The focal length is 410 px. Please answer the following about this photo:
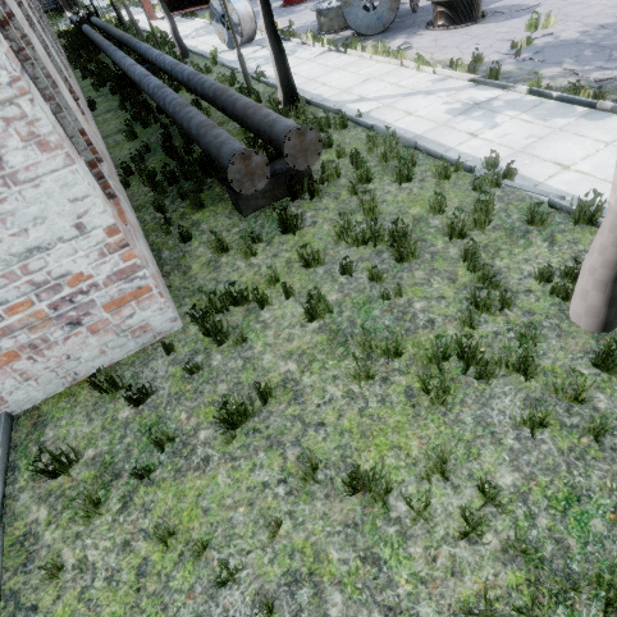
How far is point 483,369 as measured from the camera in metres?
4.33

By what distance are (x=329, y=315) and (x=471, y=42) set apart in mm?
11240

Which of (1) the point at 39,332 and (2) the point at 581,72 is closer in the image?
(1) the point at 39,332

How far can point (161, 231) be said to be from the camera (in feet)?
26.4

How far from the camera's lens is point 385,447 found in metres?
4.04

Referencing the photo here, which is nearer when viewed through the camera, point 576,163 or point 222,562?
point 222,562

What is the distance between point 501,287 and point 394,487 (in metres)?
2.79

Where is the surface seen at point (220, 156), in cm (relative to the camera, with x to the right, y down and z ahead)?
(-149, -260, 697)

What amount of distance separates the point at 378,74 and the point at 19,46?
9227mm

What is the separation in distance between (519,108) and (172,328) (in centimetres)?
813

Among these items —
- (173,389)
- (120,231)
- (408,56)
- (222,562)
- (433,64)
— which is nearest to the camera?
(222,562)

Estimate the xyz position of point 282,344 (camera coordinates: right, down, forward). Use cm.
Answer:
(-33, 46, 528)

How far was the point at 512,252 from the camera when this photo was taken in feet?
17.9

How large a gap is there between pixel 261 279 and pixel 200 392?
184 cm

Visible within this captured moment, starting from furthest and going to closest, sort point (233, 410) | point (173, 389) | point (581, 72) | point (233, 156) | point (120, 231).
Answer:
point (581, 72) > point (233, 156) > point (173, 389) > point (120, 231) > point (233, 410)

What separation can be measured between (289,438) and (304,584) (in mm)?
1296

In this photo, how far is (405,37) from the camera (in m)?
13.7

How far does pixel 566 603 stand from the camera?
295 centimetres

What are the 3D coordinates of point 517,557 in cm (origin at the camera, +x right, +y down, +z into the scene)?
(163, 193, 320)

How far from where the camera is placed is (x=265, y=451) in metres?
4.31

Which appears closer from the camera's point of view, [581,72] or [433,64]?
[581,72]

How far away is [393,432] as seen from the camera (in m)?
4.13

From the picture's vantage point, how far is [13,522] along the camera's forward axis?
443 cm
